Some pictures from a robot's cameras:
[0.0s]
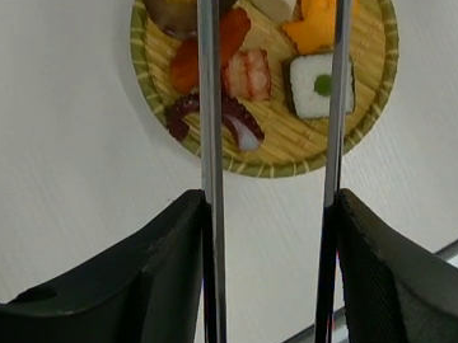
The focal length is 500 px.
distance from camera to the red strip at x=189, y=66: 11.8 in
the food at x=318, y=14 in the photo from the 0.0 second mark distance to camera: 12.4 in
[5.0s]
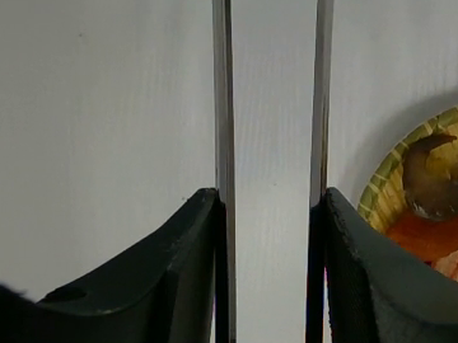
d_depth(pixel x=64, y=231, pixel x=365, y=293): 9.7 in
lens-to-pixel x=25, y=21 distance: 11.6 in
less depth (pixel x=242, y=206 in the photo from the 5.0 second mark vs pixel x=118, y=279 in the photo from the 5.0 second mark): pixel x=118, y=279 in the photo from the 5.0 second mark
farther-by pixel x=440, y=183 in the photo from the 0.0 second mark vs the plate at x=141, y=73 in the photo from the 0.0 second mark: 2.4 in
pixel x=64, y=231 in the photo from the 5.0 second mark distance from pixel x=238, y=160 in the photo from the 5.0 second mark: 4.8 in
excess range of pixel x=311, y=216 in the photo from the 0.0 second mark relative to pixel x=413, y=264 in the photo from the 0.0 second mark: 10.3 in
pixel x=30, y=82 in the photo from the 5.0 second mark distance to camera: 12.0 in
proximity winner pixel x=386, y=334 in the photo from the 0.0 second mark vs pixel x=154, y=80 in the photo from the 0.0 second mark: pixel x=386, y=334 in the photo from the 0.0 second mark
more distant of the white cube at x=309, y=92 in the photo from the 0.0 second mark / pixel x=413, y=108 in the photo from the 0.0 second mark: pixel x=413, y=108 in the photo from the 0.0 second mark
